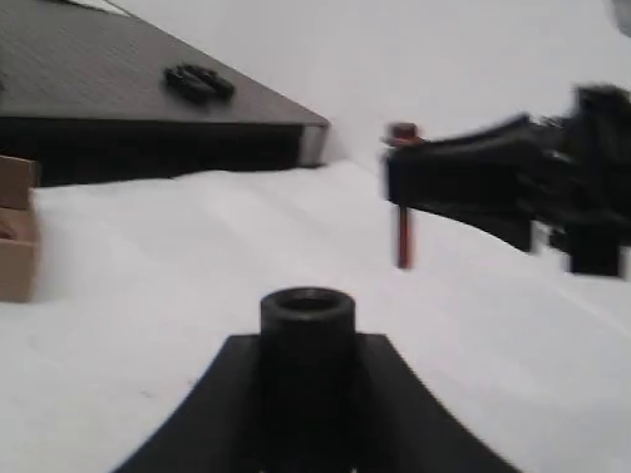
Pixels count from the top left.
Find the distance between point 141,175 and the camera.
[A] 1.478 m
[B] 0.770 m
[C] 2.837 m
B
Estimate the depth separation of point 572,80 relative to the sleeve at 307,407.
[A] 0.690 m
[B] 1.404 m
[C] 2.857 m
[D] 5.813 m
A
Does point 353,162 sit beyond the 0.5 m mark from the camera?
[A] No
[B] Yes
B
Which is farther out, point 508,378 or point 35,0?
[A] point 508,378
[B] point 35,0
B
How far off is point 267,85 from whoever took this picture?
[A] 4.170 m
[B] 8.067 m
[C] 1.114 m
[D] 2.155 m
C
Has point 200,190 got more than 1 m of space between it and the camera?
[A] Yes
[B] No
B
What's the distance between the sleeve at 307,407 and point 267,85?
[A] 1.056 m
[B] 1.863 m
A
